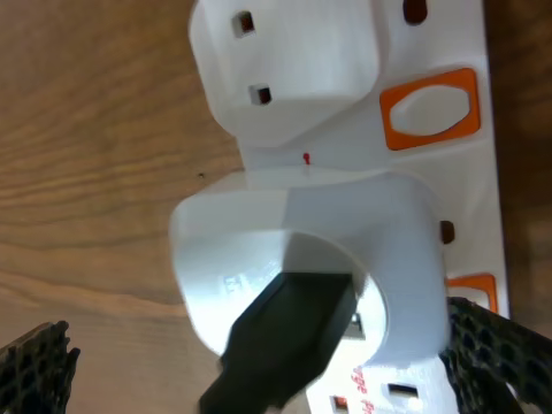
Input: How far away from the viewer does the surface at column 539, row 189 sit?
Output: around 11 centimeters
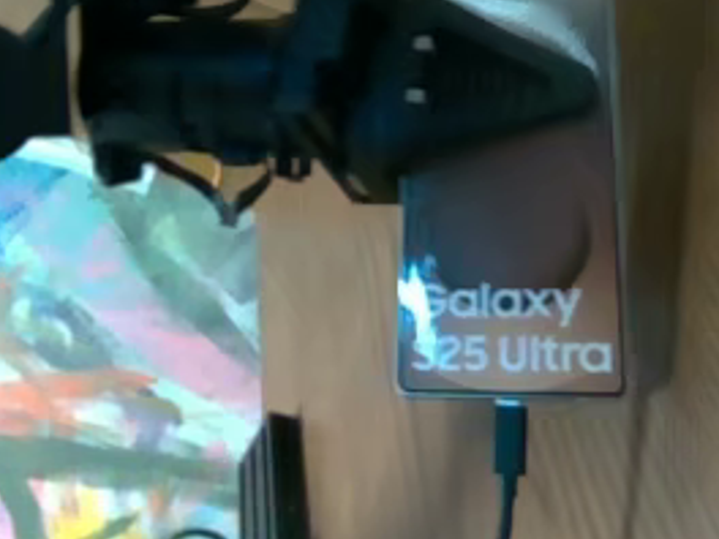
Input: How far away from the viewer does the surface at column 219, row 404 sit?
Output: around 113 centimeters
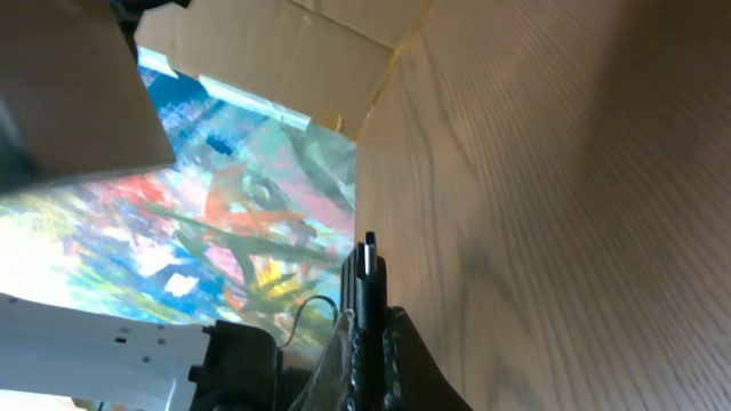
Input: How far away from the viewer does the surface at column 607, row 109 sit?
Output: around 22 centimeters
